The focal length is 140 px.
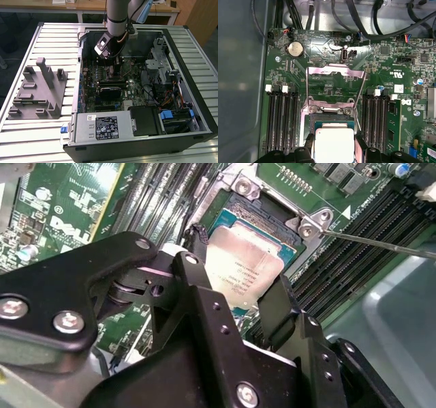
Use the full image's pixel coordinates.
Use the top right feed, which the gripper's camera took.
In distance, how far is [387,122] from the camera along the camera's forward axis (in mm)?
177

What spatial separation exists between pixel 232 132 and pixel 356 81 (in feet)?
0.500

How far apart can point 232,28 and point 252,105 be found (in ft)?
0.283

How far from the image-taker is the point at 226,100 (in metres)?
0.116

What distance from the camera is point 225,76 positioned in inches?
4.38

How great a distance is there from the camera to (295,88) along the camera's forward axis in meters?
0.166

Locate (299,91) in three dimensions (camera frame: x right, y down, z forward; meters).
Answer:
(-0.037, 0.011, 0.183)

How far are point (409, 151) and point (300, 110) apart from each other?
0.524 ft

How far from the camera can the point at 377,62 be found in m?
0.189

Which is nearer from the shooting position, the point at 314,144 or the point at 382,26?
the point at 314,144

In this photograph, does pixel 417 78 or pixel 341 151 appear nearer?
pixel 341 151

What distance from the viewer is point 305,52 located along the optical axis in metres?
0.186

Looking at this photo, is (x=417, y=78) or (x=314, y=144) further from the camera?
(x=417, y=78)

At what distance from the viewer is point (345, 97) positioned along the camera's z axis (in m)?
0.185

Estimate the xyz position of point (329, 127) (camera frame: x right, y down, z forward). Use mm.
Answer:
(4, 50, 152)

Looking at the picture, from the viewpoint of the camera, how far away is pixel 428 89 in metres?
0.185

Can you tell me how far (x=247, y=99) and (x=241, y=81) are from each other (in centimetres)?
2.5
